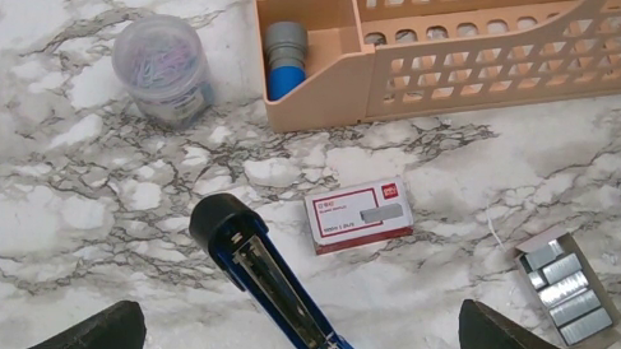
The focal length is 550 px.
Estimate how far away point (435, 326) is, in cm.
36.7
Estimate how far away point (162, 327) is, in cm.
36.6
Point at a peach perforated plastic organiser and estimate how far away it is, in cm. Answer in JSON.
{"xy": [458, 19], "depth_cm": 42.0}
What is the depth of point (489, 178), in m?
0.39
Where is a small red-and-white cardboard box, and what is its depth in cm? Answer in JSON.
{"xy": [360, 214], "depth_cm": 37.0}
